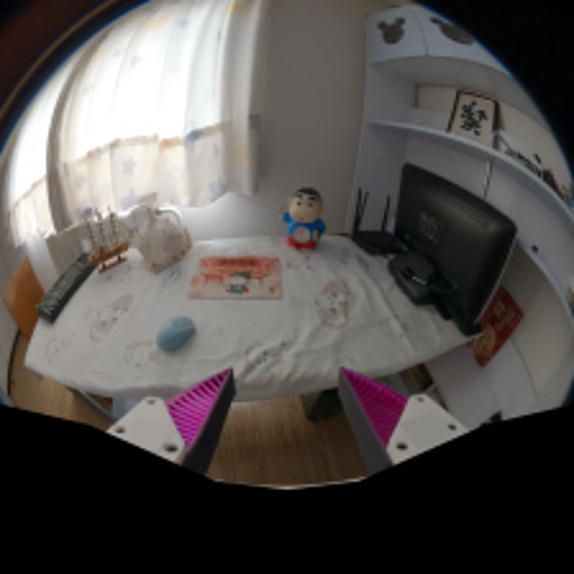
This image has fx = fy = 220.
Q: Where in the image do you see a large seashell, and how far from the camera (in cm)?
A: I can't find the large seashell in this picture.
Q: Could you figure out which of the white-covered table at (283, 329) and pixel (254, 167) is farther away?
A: Pixel (254, 167)
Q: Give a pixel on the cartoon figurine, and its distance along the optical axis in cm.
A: (306, 219), 69.5 centimeters
